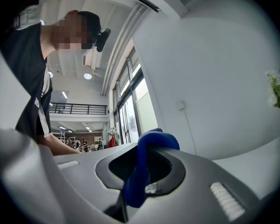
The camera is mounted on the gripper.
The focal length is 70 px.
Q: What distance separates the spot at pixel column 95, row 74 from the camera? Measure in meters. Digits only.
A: 3.35
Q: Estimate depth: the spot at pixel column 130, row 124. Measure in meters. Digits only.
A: 2.15
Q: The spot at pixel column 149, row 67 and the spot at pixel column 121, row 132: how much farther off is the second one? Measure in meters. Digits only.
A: 1.88
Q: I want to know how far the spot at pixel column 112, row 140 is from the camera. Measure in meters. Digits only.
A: 2.58
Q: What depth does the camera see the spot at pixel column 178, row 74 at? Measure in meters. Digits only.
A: 0.62
